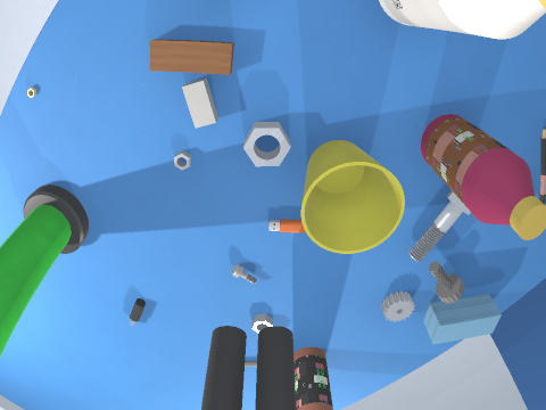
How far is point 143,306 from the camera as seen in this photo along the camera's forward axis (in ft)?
1.468

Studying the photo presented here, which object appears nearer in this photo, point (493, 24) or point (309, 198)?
point (493, 24)

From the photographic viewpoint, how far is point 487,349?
200.7cm

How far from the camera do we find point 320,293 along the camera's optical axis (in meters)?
0.448

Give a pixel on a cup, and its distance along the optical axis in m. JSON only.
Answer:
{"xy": [349, 199], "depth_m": 0.358}

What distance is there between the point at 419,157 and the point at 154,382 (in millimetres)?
568

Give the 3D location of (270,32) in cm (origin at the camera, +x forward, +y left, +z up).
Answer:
(29.2, 0.3, 15.5)

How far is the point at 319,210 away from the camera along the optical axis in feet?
1.102

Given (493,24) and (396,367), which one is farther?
(396,367)

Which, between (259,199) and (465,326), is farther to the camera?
(465,326)

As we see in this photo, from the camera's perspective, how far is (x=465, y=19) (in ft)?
0.516

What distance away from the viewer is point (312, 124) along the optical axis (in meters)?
0.337

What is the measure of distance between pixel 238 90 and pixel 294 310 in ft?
0.964

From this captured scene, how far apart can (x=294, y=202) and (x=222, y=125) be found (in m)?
0.112

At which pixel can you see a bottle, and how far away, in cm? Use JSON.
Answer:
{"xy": [484, 175], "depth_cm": 23.6}

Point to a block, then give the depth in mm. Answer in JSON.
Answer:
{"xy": [200, 103], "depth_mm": 309}

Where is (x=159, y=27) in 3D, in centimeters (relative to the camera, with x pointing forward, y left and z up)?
(28.7, 10.5, 16.3)

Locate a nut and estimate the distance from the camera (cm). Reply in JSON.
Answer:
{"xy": [266, 156], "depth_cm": 34.0}

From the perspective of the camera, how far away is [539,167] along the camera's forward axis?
356 millimetres

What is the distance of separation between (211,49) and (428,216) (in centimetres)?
29.9

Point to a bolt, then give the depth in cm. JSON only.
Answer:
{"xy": [243, 275], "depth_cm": 41.7}

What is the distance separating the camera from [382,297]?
0.455 m

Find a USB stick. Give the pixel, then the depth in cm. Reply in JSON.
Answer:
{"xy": [287, 226], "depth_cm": 38.4}
